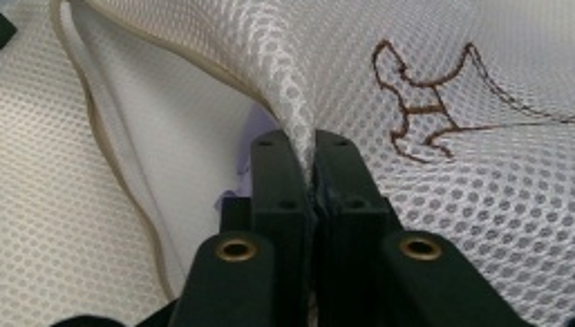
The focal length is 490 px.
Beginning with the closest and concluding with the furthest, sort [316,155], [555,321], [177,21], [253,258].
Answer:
[253,258]
[316,155]
[555,321]
[177,21]

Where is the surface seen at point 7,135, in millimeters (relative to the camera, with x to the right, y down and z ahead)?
(-127, -13, 213)

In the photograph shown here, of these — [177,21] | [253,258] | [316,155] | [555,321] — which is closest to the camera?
[253,258]

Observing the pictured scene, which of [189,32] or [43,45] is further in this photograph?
[43,45]

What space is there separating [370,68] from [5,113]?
16.7cm

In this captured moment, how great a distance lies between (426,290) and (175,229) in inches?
5.19

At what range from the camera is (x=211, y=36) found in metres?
0.149

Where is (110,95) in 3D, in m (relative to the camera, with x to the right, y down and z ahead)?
(-0.078, -0.030, 0.209)

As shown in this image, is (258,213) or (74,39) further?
(74,39)

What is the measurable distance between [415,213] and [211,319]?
0.084 meters

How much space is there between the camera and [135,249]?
0.625 ft

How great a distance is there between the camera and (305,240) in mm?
79

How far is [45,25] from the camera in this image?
0.234 meters

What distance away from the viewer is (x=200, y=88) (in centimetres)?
17.5

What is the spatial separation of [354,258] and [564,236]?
0.074 meters

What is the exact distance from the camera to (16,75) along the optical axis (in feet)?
0.751

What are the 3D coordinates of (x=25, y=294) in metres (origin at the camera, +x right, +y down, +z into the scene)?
(-0.097, 0.049, 0.177)

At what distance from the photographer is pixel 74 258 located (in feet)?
0.611

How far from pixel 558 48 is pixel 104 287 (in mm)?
265

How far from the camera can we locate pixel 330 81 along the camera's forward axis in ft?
0.566

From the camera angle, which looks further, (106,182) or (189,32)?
(106,182)

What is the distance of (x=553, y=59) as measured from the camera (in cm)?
27.0

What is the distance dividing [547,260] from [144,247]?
138 millimetres
